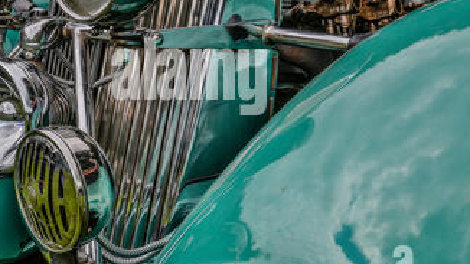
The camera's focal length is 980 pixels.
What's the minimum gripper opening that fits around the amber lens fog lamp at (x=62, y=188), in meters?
0.194 m
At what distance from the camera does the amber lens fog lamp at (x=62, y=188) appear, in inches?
60.5 in
